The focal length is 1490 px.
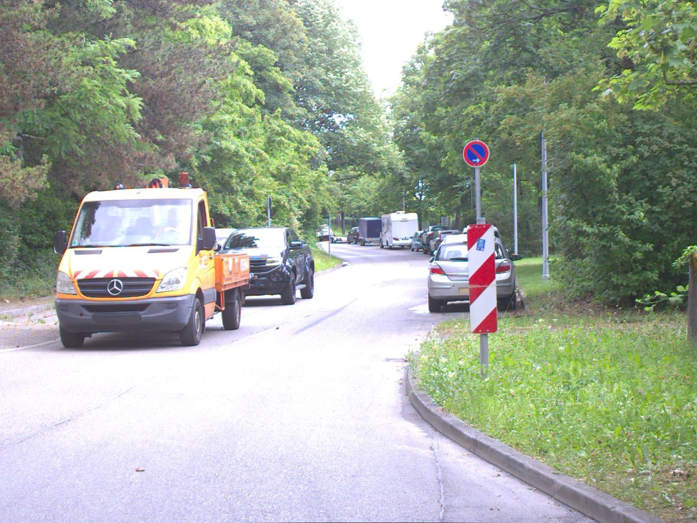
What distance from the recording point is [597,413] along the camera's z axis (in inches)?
430

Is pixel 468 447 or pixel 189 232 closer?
pixel 468 447

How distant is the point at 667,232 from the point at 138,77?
49.6 ft

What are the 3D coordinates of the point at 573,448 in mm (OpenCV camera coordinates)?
(1452, 1199, 9632)

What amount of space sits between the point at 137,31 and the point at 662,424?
27.3 metres

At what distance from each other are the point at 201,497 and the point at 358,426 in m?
3.58

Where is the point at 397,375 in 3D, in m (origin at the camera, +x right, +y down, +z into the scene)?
(0.55, 1.26, 16.63)

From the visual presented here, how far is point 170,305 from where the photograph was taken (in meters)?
20.7

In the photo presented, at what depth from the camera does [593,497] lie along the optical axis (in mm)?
8186

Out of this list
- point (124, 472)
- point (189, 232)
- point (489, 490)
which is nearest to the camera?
point (489, 490)

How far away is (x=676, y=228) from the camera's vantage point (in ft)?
76.4

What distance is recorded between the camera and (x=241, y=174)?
51.7m

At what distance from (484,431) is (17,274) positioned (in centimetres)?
2622

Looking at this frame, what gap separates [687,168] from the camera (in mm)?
22785

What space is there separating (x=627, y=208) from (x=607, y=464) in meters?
13.8

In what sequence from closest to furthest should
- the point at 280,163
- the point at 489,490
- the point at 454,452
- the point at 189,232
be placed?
the point at 489,490
the point at 454,452
the point at 189,232
the point at 280,163

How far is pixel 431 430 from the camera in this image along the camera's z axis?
39.7ft

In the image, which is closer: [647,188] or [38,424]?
[38,424]

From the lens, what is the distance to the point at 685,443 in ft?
32.4

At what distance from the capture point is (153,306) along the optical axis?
2064 centimetres

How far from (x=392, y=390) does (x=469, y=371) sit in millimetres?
1275

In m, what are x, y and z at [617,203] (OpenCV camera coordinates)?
(4.14, -0.89, 23.00)

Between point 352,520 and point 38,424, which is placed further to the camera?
point 38,424
